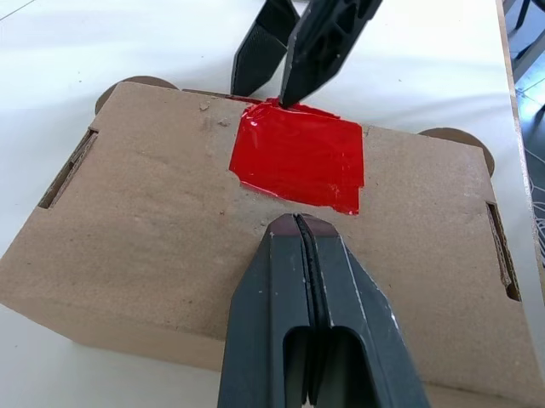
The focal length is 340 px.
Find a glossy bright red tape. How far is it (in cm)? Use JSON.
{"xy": [300, 153], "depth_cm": 12.5}
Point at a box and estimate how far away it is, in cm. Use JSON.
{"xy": [128, 261], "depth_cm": 9.3}
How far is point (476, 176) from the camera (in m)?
0.127
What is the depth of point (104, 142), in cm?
11.9
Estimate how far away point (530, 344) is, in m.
0.089
